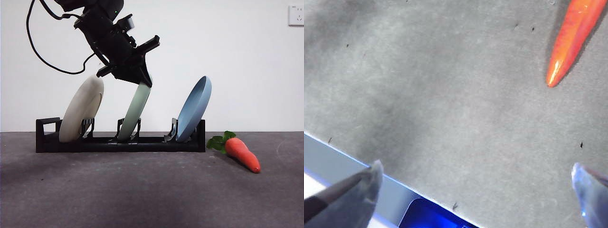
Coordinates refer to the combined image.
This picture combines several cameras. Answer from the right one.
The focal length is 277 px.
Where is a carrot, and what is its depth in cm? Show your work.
Location: (578, 26)
Edge pixels: (564, 17), (590, 31)
Apparent span = sqrt((590 - 564)^2 + (31 - 17)^2) = 30 px
Real span: about 3.5 cm
Distance from the camera = focal length * real span / apparent span = 277 * 3.5 / 30 = 32.3 cm
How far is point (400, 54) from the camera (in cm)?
41.6
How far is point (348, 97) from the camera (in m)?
0.42
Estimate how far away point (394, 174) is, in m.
0.36
